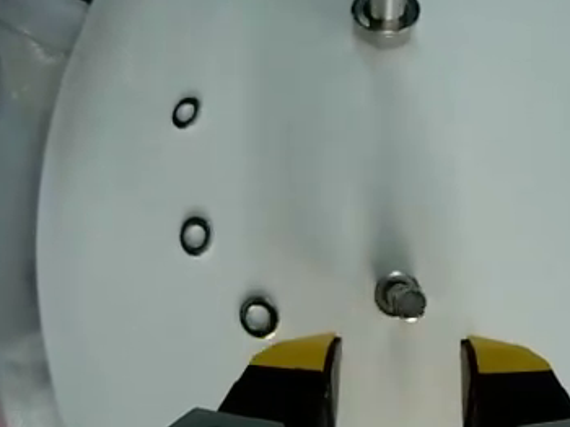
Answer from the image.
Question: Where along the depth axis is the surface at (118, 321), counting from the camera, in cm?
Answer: 17.3 centimeters from the camera.

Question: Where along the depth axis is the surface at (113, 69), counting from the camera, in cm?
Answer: 21.4 centimeters from the camera.

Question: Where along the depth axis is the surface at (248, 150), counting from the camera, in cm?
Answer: 16.9 centimeters from the camera.

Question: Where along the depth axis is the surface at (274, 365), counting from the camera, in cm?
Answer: 9.2 centimeters from the camera.

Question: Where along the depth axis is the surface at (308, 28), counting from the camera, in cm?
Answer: 17.6 centimeters from the camera.

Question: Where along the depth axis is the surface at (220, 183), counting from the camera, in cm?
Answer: 17.0 centimeters from the camera.

